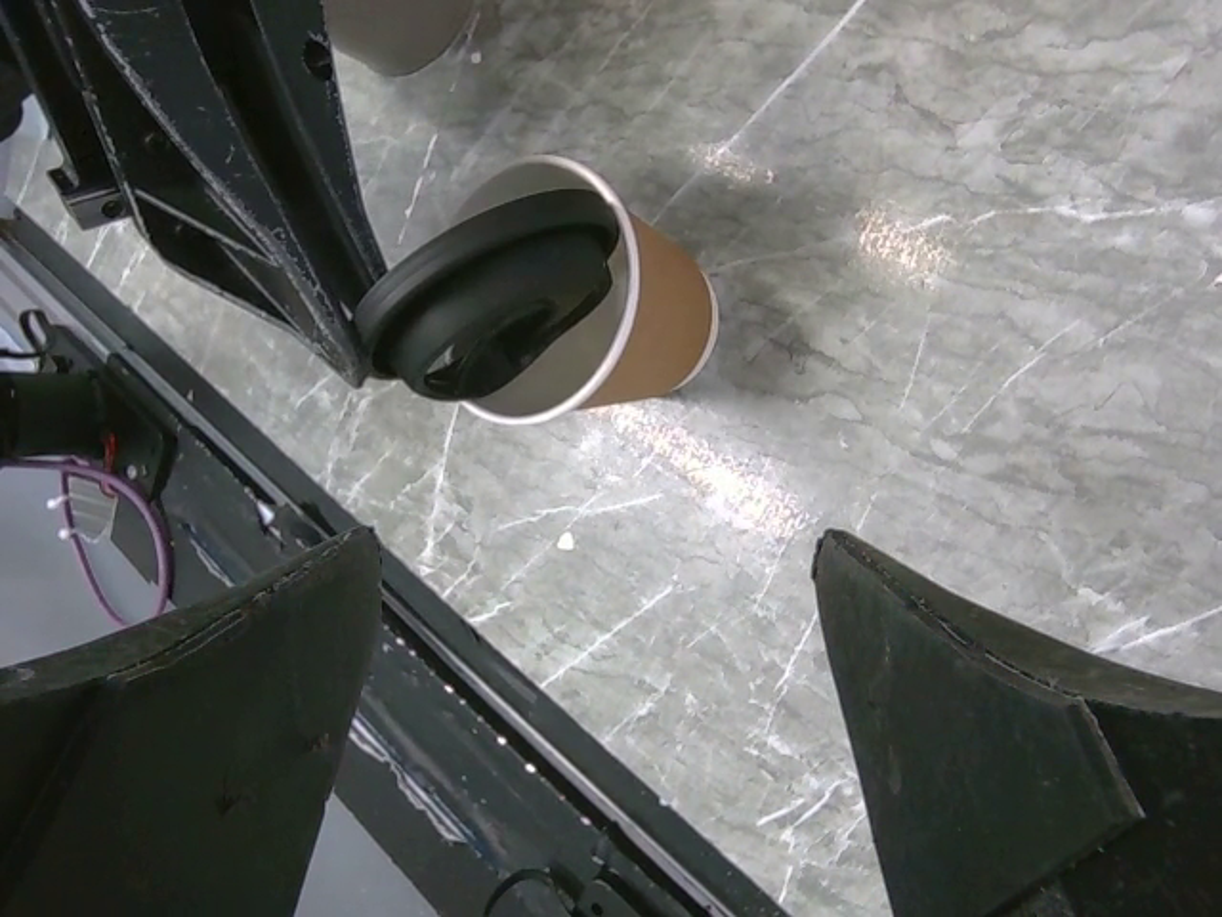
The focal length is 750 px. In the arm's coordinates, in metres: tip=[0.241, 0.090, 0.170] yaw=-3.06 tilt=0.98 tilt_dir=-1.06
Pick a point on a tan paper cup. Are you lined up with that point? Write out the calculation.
Tan paper cup: at (659, 316)
Spot straight below the gripper: (840, 496)
Error right in the image ~ -0.039 m
Error up in the image ~ 0.061 m
Image right, in the arm's axes = (cos(yaw), sin(yaw)) = (cos(-3.06), sin(-3.06)) = (-0.997, -0.082)
Image up, in the arm's axes = (-sin(yaw), cos(yaw)) = (0.082, -0.997)
Move = error right * image right + error up * image up = -0.039 * (-0.997, -0.082) + 0.061 * (0.082, -0.997) = (0.044, -0.058) m
Goal = tip + move = (0.241, 0.090) + (0.044, -0.058) = (0.285, 0.032) m
Length of the move = sqrt(0.044**2 + (-0.058)**2) = 0.073 m
Lined up (within 0.02 m)? 0.073 >= 0.02, so no
